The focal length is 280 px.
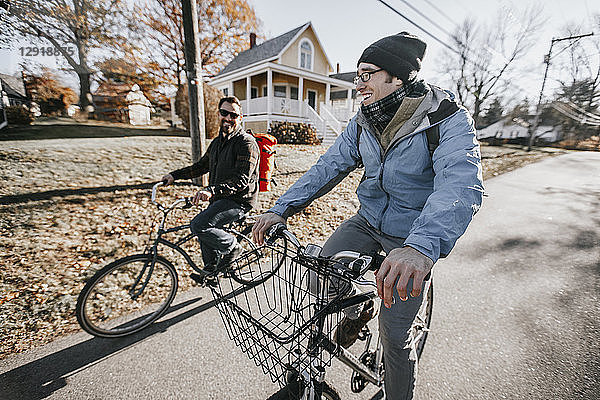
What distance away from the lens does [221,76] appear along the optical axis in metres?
21.7

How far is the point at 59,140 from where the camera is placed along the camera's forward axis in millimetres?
9000

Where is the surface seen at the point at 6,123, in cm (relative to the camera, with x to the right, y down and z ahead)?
(-893, -233, 859)

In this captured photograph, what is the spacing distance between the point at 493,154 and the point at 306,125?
1646cm

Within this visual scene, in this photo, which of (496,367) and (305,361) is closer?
(305,361)

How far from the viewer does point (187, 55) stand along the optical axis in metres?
5.72

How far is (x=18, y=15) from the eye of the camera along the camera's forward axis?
21.7ft

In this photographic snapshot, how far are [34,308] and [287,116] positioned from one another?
16848mm

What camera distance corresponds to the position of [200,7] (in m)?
20.9

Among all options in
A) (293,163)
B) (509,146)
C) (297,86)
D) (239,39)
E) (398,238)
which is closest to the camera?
(398,238)

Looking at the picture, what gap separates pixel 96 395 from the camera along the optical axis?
217cm

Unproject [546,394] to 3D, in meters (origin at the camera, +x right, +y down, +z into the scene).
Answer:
(1.97, 1.56, 2.26)

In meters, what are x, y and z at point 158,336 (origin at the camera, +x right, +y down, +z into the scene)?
(-1.40, 1.35, 2.79)

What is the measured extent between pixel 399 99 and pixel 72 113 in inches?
734

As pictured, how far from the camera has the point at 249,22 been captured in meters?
24.5

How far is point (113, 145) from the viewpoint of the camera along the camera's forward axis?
895cm

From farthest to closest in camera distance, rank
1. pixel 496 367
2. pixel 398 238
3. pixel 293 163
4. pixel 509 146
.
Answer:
pixel 509 146 → pixel 293 163 → pixel 496 367 → pixel 398 238

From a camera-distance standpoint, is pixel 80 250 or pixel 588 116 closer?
pixel 80 250

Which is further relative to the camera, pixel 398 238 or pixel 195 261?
pixel 195 261

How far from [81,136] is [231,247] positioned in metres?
10.5

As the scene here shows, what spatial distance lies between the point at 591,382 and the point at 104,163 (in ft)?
30.4

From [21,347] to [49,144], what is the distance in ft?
25.6

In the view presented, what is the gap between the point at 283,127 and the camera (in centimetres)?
1661
